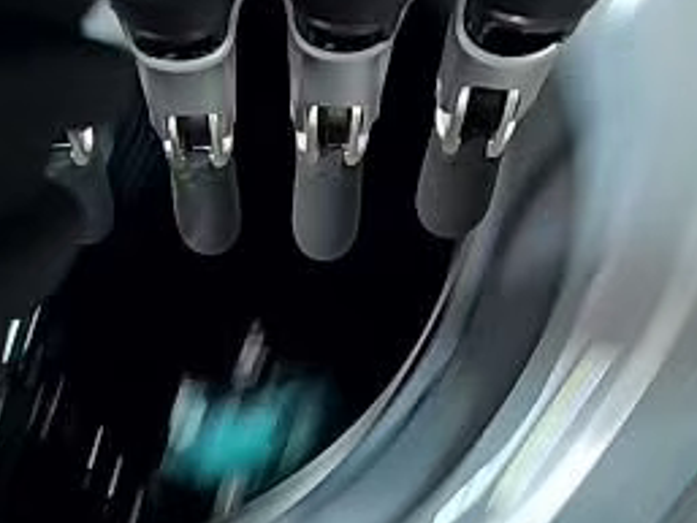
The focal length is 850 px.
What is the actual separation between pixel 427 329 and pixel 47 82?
1.327ft

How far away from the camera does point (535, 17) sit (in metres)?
0.108

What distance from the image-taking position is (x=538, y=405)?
458mm

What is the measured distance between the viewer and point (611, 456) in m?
0.485

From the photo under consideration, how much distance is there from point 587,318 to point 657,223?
0.052 metres

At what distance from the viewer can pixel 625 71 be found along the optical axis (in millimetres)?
374

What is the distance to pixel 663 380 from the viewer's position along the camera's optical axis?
18.92 inches

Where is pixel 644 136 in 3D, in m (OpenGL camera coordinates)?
(0.121, 0.048, -0.396)

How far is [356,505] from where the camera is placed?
0.455 metres

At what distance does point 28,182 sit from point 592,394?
0.428m

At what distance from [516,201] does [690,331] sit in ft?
0.463

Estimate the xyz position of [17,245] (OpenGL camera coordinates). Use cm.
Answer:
(-2.6, 0.1, -6.6)

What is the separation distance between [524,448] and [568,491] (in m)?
0.042

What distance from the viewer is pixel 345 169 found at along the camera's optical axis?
160 mm

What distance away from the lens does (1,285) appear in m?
0.065

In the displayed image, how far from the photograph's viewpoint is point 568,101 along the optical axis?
1.201 feet

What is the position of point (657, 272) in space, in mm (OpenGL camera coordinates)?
(145, -8, -438)
